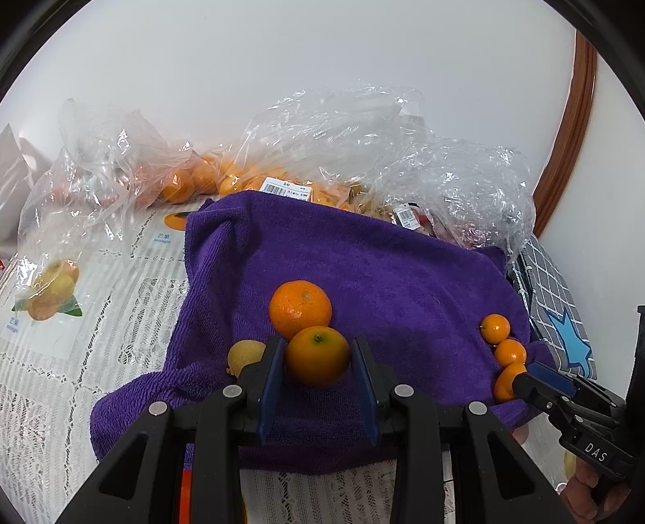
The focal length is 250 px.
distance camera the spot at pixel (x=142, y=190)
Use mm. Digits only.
187
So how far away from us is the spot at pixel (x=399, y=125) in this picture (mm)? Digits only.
332
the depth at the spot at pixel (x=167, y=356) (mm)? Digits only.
91
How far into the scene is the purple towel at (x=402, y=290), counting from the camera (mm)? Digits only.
233
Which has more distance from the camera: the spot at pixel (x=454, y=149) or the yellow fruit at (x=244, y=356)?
spot at pixel (x=454, y=149)
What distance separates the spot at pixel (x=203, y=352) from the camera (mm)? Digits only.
110
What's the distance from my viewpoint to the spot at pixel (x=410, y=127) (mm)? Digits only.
337
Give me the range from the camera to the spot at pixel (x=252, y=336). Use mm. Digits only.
149
